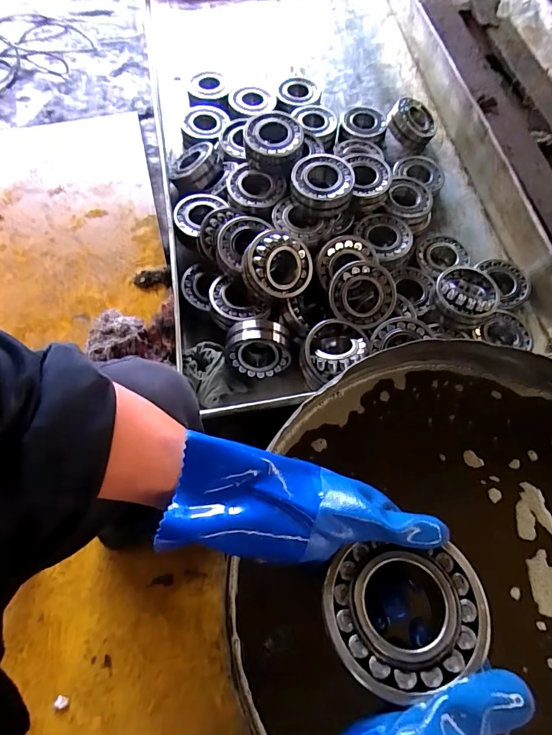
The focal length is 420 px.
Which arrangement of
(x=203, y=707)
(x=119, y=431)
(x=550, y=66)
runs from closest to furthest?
(x=119, y=431) → (x=203, y=707) → (x=550, y=66)

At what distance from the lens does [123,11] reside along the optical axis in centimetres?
122.2

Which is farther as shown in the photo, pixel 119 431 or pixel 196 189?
pixel 196 189

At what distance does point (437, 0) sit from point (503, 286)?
90.8 centimetres

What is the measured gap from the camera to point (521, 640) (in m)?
0.448

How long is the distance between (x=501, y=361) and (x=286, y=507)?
1.223 ft

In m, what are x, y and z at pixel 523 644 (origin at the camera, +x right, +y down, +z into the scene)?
(0.268, 0.301, 0.446)

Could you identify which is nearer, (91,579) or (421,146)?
(91,579)

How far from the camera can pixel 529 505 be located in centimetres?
50.4

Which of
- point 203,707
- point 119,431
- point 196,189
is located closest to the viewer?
point 119,431

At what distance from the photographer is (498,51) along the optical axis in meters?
0.950

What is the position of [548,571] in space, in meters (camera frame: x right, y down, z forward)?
(0.316, 0.236, 0.476)

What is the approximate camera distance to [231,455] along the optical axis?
0.983 ft

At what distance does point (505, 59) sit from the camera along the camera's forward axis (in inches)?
37.50

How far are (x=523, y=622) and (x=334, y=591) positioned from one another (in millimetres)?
299

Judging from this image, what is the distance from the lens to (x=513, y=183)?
0.781 meters

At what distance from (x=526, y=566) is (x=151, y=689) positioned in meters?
0.566

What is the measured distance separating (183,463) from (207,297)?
1.531 ft

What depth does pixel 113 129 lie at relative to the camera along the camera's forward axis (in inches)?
42.81

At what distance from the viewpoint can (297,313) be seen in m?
0.681

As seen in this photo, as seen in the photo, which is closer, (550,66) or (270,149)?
(270,149)

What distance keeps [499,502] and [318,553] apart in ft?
1.026

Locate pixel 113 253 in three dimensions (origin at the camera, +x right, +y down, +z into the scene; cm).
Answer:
(-34.9, -24.5, 90.4)
